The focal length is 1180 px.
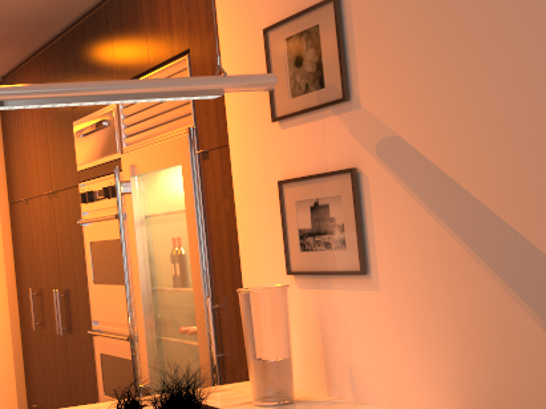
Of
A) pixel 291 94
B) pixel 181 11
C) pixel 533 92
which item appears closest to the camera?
pixel 533 92

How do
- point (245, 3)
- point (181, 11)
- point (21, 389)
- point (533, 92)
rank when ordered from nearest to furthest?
1. point (533, 92)
2. point (245, 3)
3. point (181, 11)
4. point (21, 389)

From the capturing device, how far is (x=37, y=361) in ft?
23.9

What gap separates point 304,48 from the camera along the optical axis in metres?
3.51

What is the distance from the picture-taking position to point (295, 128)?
3642 mm

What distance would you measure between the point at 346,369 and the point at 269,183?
0.71 m

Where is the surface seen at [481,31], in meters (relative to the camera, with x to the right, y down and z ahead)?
(0.47, -0.40, 2.74)

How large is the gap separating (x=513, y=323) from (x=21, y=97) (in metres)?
1.38

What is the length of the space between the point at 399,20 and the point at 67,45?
11.0ft

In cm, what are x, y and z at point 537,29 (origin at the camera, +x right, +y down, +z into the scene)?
(56, -37, 256)

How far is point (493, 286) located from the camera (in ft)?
9.11

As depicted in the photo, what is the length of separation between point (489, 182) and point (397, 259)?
1.55 ft

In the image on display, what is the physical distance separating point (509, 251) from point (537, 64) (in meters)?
0.43

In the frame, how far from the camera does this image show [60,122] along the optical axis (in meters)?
6.31

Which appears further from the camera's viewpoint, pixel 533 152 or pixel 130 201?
pixel 130 201

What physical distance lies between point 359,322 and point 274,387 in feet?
1.08

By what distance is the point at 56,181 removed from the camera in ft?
21.3

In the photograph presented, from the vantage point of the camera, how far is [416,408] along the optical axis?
3129 mm

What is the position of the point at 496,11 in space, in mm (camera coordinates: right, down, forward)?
(496, -432, 2682)

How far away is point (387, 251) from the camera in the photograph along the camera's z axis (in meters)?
3.20

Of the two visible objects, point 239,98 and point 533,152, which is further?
point 239,98

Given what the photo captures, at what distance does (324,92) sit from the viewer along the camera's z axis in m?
3.42

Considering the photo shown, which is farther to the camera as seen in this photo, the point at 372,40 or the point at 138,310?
the point at 138,310
